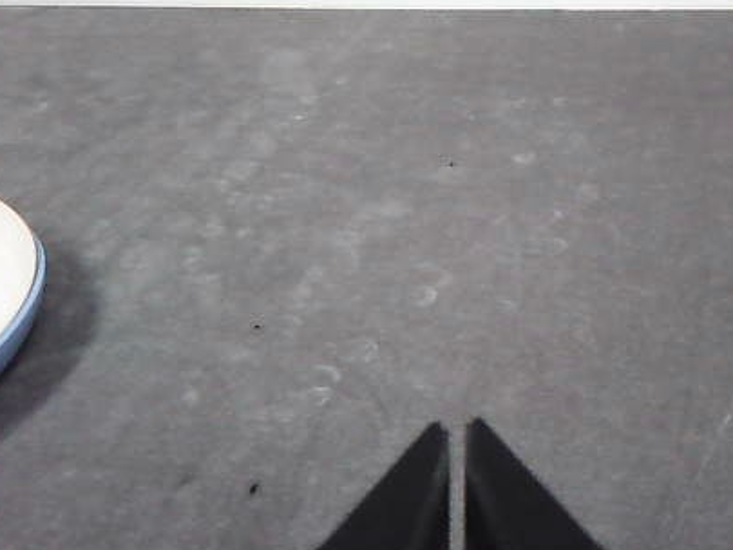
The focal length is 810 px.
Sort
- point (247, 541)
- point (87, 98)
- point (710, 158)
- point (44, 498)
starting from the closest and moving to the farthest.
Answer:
point (247, 541)
point (44, 498)
point (710, 158)
point (87, 98)

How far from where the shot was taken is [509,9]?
0.68 meters

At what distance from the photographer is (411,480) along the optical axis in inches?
3.98

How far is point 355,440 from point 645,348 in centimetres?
11.8

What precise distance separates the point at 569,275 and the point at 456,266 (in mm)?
51

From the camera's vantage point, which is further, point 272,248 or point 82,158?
point 82,158

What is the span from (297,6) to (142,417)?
49.9 cm

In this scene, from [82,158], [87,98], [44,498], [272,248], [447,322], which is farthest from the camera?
[87,98]

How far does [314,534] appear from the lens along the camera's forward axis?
0.26 meters

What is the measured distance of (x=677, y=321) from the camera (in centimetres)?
32.1

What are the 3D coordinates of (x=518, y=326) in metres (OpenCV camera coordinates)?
(0.062, 0.021, 0.329)

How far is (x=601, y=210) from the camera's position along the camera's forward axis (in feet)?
1.30

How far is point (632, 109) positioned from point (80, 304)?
1.093ft

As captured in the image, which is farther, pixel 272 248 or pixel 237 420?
pixel 272 248

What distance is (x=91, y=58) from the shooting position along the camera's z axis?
2.129 ft

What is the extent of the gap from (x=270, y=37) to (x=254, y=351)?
0.40m

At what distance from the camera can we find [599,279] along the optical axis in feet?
1.15

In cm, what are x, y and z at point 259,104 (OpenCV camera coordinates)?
(-7.0, -11.4, 54.9)

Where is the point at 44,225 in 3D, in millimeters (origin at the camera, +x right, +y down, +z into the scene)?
(-163, -26, 436)

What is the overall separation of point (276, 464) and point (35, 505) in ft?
0.25

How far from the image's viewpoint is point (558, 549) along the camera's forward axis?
8.3 centimetres

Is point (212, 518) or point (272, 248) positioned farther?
point (272, 248)

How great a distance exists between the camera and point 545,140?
468mm
